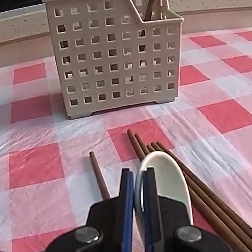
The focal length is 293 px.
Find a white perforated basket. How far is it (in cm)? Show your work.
Location: (114, 60)
Edges: (54, 58), (180, 36)
Apparent span = √((180 - 54)² + (58 - 36)²) = 128 px
Actual span ≈ 14.2 cm
Depth = focal length × actual span / apparent span = 293 × 14.2 / 128 = 32.5 cm
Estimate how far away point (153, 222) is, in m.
0.088
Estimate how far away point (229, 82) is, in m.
0.407
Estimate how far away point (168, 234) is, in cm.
8.4
